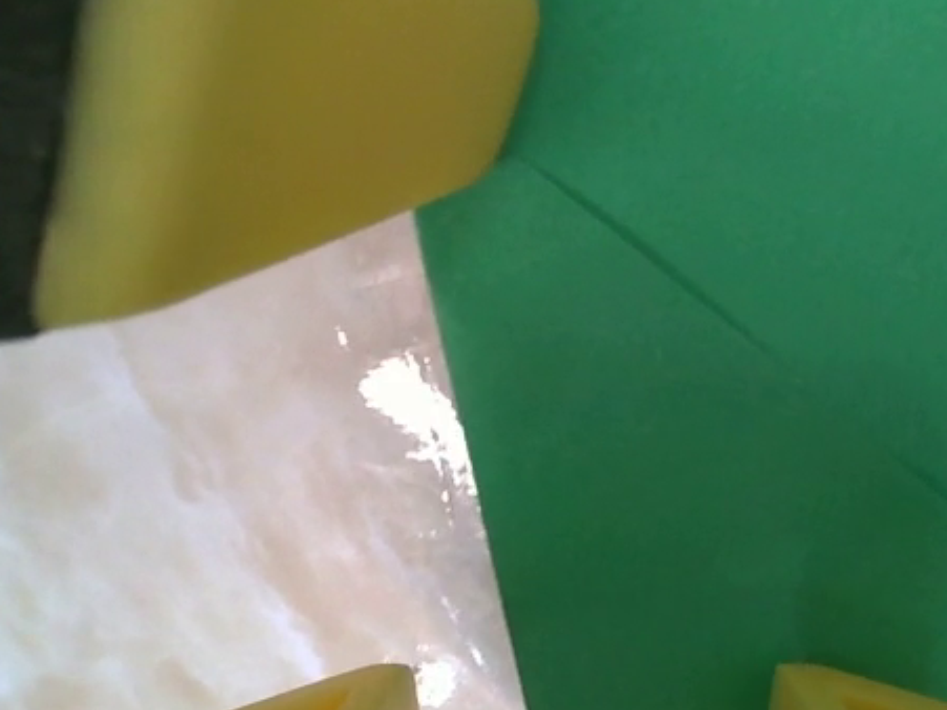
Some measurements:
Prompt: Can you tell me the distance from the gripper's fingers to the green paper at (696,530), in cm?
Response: Looks like 2 centimeters.

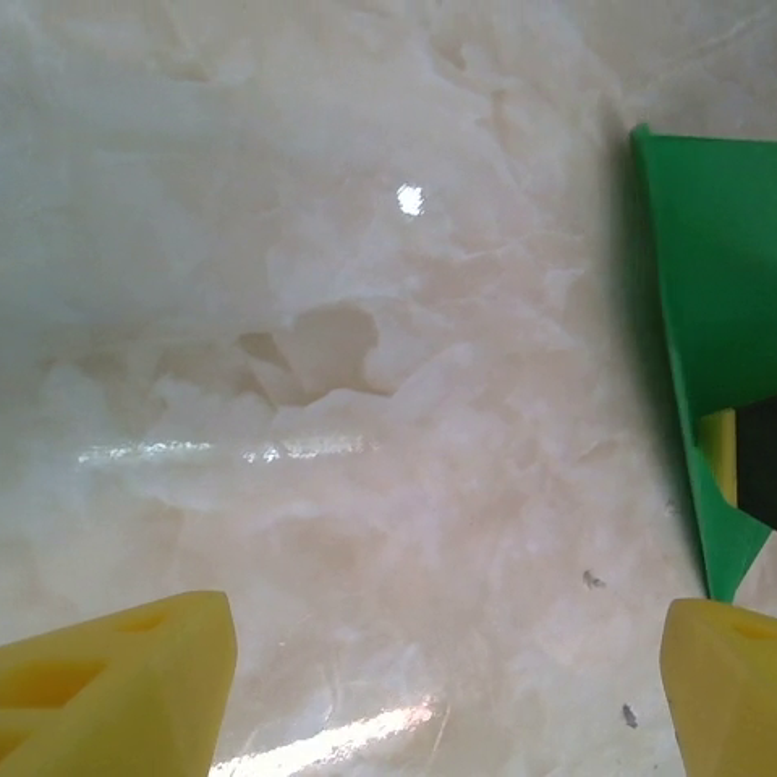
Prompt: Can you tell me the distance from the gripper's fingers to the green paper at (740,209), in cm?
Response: Looks like 22 centimeters.

